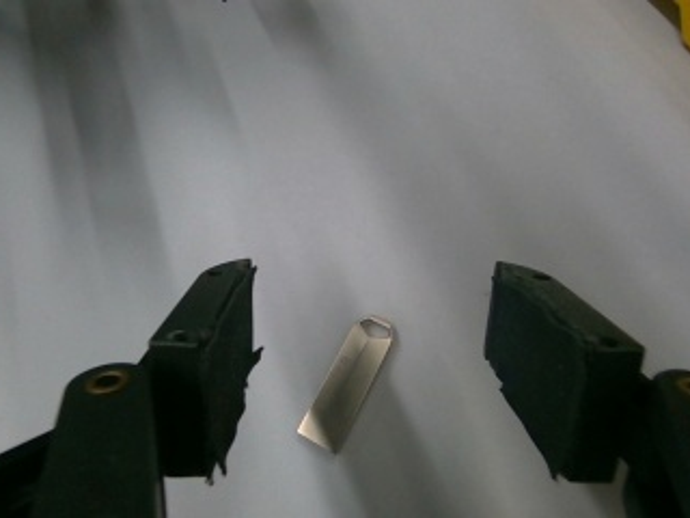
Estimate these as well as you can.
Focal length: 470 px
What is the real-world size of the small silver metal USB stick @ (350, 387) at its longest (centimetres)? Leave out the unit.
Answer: 3.9
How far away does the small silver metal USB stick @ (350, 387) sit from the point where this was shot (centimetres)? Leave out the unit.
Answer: 13.0
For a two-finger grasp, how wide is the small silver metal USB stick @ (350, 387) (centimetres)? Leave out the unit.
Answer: 1.2
